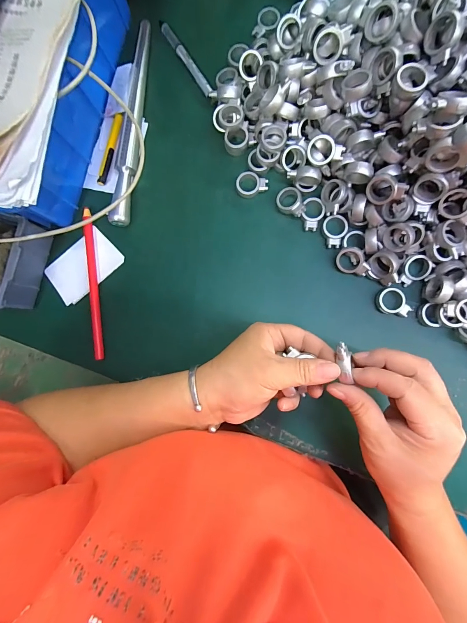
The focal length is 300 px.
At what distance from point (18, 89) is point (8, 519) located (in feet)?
0.986

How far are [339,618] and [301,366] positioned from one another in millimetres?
141

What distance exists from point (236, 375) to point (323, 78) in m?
0.273

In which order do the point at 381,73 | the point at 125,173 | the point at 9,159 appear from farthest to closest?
the point at 125,173, the point at 381,73, the point at 9,159

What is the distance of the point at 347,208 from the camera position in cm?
30.1

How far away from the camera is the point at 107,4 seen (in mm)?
303

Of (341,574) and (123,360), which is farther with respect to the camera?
(123,360)

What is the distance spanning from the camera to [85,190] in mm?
340

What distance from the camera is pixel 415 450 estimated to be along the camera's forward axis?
20.4cm

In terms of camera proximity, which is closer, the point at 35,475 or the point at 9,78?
the point at 35,475

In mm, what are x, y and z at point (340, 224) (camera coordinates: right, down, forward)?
(113, -92, 313)

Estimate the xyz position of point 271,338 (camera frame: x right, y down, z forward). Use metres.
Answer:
(0.031, 0.023, 0.247)

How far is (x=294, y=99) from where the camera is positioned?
28.9 cm

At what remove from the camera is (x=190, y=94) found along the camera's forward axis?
340mm

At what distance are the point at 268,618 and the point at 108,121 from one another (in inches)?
17.69

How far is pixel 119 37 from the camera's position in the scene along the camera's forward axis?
0.335 m

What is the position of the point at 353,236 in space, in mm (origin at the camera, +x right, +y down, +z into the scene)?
(126, -78, 310)

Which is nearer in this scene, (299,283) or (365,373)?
(365,373)

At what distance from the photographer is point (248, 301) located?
325 millimetres

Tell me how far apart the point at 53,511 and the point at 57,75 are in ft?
1.020

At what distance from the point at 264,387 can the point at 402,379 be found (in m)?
0.097

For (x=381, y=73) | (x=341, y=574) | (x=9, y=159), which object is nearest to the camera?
(x=341, y=574)

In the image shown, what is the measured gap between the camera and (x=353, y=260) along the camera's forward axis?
12.08 inches
